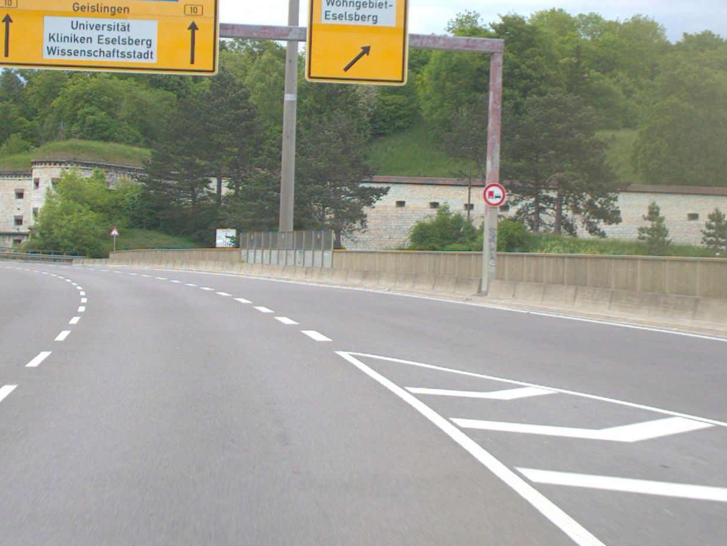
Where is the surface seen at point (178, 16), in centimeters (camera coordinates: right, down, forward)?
(-452, -622, 4889)

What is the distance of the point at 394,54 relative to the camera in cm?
4955

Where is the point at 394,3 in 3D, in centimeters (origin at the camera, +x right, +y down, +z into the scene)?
(77, -660, 4953)

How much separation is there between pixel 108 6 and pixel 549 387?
30.8 metres

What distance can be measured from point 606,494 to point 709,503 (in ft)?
2.17

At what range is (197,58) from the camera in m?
49.0

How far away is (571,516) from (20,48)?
128 feet

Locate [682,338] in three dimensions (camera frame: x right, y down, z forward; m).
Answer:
(4.79, 0.97, 30.33)

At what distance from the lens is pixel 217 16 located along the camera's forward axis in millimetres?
48982

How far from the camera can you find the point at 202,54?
49000 mm

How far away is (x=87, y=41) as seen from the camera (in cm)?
4863

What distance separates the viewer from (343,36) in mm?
49392

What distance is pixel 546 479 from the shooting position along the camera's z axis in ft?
41.7

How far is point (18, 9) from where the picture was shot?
48.4m

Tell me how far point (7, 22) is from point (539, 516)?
129 feet

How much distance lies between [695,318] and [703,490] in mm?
22881

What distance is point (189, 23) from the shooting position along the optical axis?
4893cm

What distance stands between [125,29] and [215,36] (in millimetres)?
2204
